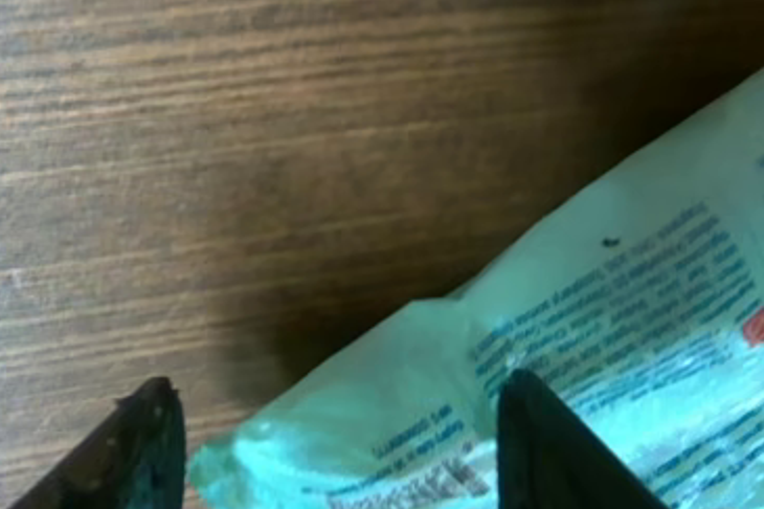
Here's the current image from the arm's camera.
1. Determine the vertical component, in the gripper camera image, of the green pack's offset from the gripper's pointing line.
1.3 cm up
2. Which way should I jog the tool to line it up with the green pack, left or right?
right
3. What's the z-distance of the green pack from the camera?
around 9.8 cm
